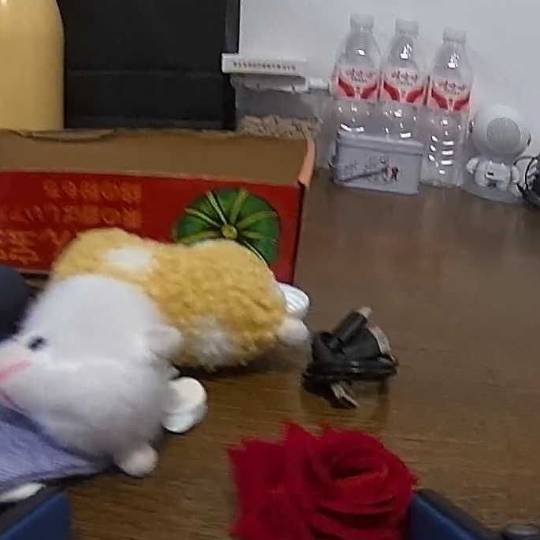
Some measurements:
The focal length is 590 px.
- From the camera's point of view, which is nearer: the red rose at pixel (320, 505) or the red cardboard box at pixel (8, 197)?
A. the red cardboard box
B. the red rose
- B. the red rose
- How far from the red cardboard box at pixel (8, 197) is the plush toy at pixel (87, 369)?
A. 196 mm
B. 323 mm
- A. 196 mm
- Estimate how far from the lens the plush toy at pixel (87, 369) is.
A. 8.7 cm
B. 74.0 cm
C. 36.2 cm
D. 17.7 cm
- D. 17.7 cm
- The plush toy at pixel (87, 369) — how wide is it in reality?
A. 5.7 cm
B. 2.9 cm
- A. 5.7 cm
